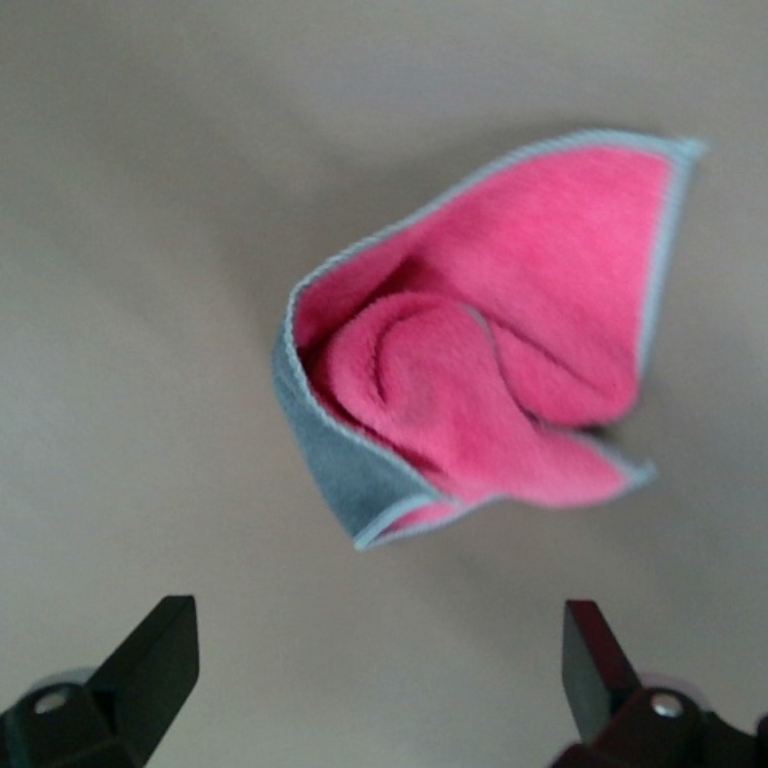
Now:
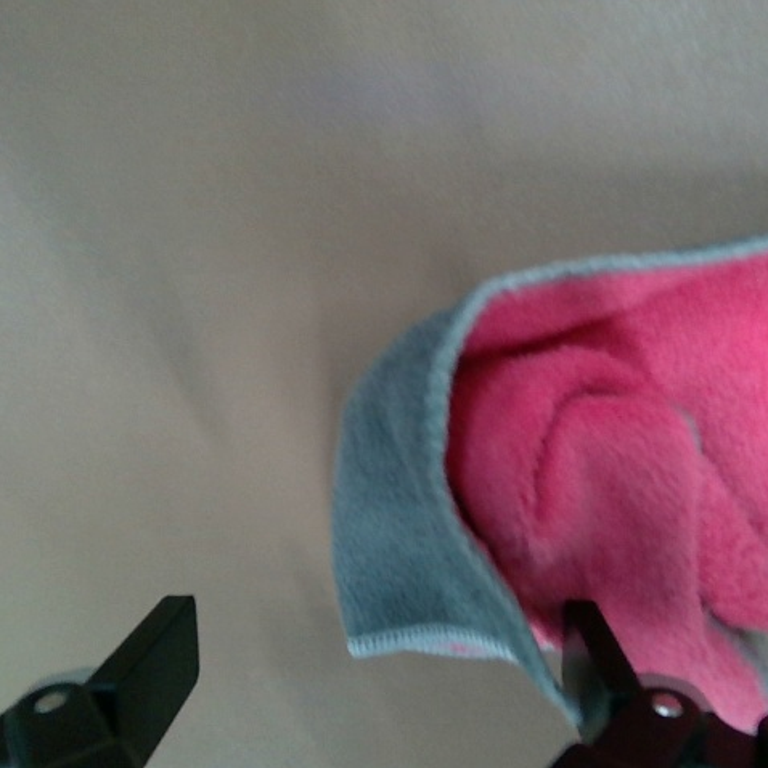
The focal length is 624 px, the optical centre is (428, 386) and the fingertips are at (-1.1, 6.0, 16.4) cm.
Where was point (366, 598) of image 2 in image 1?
[350, 507]
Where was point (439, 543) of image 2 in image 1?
[350, 444]
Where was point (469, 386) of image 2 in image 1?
[330, 344]
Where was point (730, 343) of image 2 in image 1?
[491, 251]
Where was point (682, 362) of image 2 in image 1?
[469, 275]
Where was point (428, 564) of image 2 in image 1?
[369, 470]
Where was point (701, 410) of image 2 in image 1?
[494, 300]
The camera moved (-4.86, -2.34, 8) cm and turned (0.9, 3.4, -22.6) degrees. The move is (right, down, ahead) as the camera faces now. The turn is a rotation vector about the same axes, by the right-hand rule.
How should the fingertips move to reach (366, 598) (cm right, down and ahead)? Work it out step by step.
In image 1: (350, 507)
Lens distortion: small
Without the rotation = (350, 507) rotated by (-0.9, -3.4, 22.6) degrees = (270, 471)
Shift in y = 471 - 598 = -127 px
Pixels from centre = 471 - 386 = 85 px
Depth = (focal length × move down - pixels from centre × move ahead) / shift = (624 × (-2.34) - 85 × 8) / (-127) = (-1460.16 - 680) / (-127) = -2140.16 / (-127) = 16.9 cm
Right of the camera = (x - centre x) × depth / focal length = (366 - 428) × 16.9 / 624 = -1.7 cm
Down from the camera = (y - centre y) × depth / focal length = (598 - 386) × 16.9 / 624 = 5.7 cm
Offset = (right, down, depth) - fingertips = (-1.7, 5.7, 16.9) - (-1.1, 6.0, 16.4) = (-0.6, -0.3, 0.5) cm
Would the fingertips close on that exact spot? maybe
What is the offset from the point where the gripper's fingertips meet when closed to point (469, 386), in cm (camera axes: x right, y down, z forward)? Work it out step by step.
In image 1: (330, 344)
Lens distortion: small
Without the rotation = (330, 344) rotated by (-0.9, -3.4, 22.6) degrees = (315, 311)
Shift in x = 315 - 469 = -154 px
Pixels from centre = 315 - 428 = -113 px
Depth = (focal length × move right - pixels from centre × move ahead) / shift = (624 × (-4.86) - (-113) × 8) / (-154) = (-3032.64 - (-904)) / (-154) = -2128.64 / (-154) = 13.8 cm
Right of the camera = (x - centre x) × depth / focal length = (469 - 428) × 13.8 / 624 = 0.9 cm
Down from the camera = (y - centre y) × depth / focal length = (386 - 386) × 13.8 / 624 = 0.0 cm
Offset = (right, down, depth) - fingertips = (0.9, 0.0, 13.8) - (-1.1, 6.0, 16.4) = (2.0, -6.0, -2.6) cm
Would the fingertips close on that exact spot? no
